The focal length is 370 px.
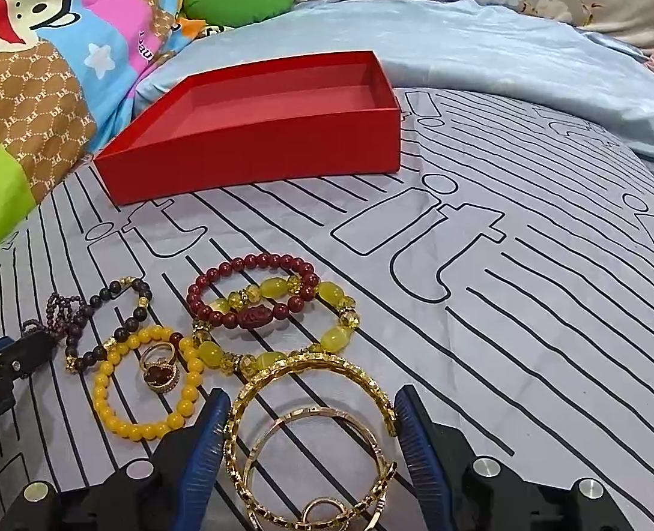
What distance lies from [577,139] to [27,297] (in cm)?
52.7

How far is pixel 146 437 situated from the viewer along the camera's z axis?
136mm

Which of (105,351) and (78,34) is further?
(78,34)

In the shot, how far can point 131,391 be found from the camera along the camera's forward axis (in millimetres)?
158

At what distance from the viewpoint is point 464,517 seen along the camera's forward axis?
58 mm

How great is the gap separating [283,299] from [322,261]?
0.033 metres

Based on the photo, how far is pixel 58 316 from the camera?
184 mm

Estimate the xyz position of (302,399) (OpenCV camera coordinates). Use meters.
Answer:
(-0.010, 0.056, 0.150)

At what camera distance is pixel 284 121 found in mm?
239

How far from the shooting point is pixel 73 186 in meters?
0.341

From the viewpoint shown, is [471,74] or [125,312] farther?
[471,74]

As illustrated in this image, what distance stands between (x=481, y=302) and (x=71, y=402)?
221 mm

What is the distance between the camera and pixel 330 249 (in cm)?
21.3

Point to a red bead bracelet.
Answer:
(252, 292)

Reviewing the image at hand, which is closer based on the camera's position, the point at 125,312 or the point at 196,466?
the point at 196,466

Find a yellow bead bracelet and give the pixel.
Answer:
[150,382]

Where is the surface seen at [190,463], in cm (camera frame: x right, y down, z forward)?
(-3.2, 4.6, 7.4)

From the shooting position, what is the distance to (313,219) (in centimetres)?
23.4

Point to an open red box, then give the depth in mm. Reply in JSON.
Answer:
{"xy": [264, 130], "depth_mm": 244}

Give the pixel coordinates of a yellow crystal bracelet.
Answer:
(312, 328)

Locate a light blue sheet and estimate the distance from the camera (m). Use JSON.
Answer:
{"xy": [522, 64], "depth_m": 0.425}

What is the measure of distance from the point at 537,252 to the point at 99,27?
0.650 m
